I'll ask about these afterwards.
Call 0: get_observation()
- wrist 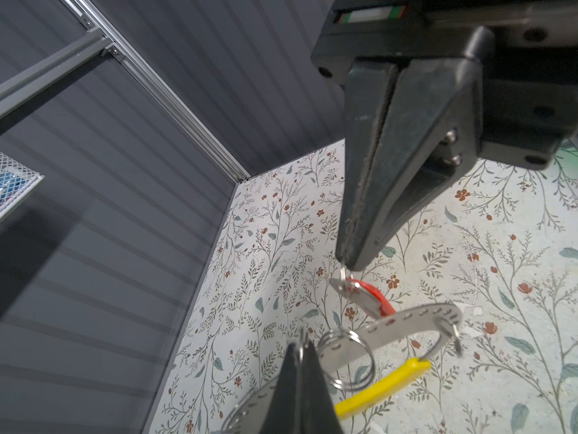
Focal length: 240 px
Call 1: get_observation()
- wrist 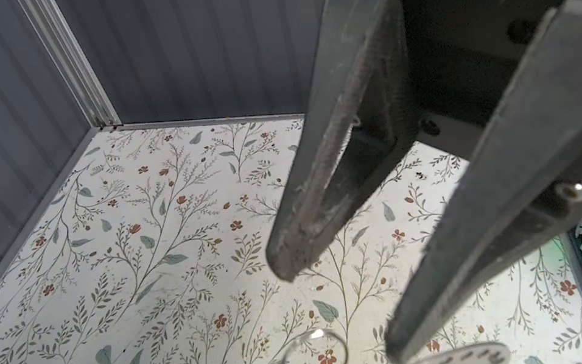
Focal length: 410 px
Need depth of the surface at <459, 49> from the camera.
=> Looking through the camera, the surface at <459, 49> is about 0.121 meters away.
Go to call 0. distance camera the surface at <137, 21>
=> Measured from the camera, the surface at <137, 21> is 0.563 meters away.
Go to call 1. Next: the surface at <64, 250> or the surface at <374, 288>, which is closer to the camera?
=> Measured from the camera, the closer of the surface at <64, 250> and the surface at <374, 288> is the surface at <374, 288>.
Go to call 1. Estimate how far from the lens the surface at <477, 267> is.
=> From the look of it, the surface at <477, 267> is 0.105 meters from the camera.
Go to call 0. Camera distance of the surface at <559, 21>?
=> Along the camera's viewing axis, the surface at <559, 21> is 0.063 meters out.
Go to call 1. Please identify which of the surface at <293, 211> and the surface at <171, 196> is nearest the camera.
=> Of the surface at <293, 211> and the surface at <171, 196>, nearest the camera position is the surface at <293, 211>.
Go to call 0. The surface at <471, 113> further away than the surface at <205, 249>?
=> no
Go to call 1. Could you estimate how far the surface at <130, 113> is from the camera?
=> The distance between the lens and the surface at <130, 113> is 0.818 meters.
